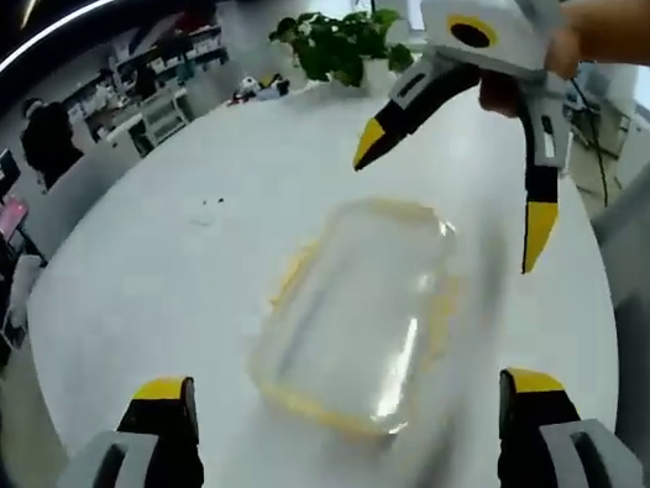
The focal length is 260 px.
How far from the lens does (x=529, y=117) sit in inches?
4.71

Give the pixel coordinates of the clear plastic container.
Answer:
(363,318)

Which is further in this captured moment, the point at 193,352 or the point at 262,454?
the point at 193,352

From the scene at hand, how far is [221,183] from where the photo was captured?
455mm

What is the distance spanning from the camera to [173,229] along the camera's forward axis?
39.0 centimetres

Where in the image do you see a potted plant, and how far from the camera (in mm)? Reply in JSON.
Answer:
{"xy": [340, 40], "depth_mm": 533}

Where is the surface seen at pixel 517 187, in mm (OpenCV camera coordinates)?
(297, -94, 323)

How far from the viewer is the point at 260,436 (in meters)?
0.172

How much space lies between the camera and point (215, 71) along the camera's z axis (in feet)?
6.022

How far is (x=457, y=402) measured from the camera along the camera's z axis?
0.537 feet

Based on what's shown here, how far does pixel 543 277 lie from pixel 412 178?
9.09 inches

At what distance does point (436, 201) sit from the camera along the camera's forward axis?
325 millimetres

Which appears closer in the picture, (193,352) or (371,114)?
(193,352)

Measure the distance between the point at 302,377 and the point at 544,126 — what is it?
27.0 centimetres

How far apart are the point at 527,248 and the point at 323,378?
188mm

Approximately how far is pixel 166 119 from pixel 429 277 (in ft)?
9.826

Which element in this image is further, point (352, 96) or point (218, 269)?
point (352, 96)

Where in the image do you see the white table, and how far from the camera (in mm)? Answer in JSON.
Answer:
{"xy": [192, 281], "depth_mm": 304}

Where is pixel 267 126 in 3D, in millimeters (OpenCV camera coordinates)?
(-152, -303, 620)

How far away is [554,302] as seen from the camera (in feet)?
0.640
